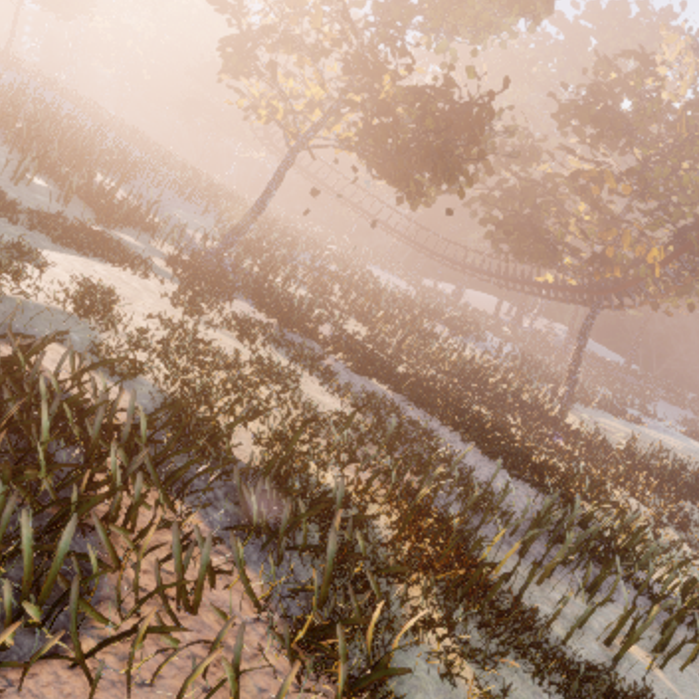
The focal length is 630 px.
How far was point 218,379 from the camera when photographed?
12467mm

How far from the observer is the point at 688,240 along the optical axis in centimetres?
3229

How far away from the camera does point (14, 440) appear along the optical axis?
6.58m

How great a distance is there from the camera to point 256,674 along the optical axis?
5448 millimetres

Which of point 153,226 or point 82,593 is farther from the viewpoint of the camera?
point 153,226

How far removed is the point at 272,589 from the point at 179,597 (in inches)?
47.7

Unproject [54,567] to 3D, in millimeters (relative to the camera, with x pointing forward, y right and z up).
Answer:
(4491, -2229, -1637)

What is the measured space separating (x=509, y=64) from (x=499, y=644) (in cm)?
6737

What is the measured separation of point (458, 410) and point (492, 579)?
37.0 ft

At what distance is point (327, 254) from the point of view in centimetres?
4779

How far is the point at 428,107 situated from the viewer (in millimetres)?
20925

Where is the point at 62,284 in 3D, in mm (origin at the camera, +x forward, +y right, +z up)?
(12482, -6062, 1376)

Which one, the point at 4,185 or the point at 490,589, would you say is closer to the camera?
the point at 490,589

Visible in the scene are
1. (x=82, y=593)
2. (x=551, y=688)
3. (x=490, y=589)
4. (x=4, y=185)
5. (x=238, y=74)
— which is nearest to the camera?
(x=82, y=593)

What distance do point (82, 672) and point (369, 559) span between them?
4.70 meters

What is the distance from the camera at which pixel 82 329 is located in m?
10.9

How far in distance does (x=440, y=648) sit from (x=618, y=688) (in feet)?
10.1

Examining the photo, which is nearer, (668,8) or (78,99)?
(78,99)

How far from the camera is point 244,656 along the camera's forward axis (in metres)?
5.56

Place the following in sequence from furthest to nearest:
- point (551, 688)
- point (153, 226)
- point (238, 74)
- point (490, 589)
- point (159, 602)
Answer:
1. point (238, 74)
2. point (153, 226)
3. point (490, 589)
4. point (551, 688)
5. point (159, 602)

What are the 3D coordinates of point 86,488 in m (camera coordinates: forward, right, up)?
(6.01, -2.65, -1.38)

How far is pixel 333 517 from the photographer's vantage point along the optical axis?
8540 mm

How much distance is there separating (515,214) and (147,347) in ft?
93.7
